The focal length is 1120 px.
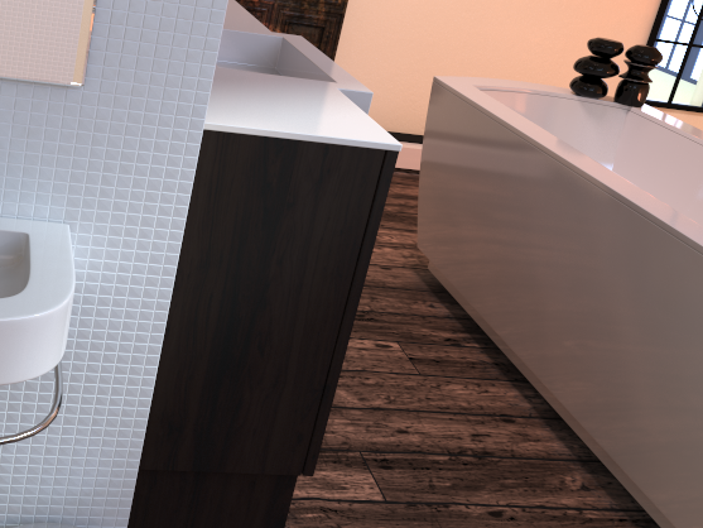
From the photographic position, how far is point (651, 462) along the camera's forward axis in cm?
251

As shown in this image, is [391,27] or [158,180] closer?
[158,180]

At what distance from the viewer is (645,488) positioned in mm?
2536

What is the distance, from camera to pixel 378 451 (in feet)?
8.71

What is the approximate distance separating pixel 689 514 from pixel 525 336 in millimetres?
797

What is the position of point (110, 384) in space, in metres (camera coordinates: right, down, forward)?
(-0.35, 0.18, 1.60)

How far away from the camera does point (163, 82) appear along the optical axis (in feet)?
4.68

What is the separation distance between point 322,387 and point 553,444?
1071 millimetres

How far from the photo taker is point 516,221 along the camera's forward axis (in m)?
3.14

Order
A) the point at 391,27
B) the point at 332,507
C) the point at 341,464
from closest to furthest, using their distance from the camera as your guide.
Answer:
1. the point at 332,507
2. the point at 341,464
3. the point at 391,27

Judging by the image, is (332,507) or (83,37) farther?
(332,507)

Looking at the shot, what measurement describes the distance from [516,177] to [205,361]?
4.88 ft

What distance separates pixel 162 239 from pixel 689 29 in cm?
455

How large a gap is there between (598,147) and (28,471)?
9.13 feet

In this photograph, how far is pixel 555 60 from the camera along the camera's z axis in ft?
17.7

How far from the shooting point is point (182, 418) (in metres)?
1.95

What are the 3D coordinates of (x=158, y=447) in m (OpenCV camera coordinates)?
(-0.34, 0.33, 1.97)

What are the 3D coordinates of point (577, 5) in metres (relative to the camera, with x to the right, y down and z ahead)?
(1.05, -1.21, 5.32)

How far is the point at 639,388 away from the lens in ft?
8.37

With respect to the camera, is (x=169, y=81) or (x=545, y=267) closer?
(x=169, y=81)

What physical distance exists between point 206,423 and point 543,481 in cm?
103

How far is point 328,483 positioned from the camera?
248 centimetres

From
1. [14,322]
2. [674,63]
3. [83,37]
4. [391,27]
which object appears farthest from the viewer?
[674,63]
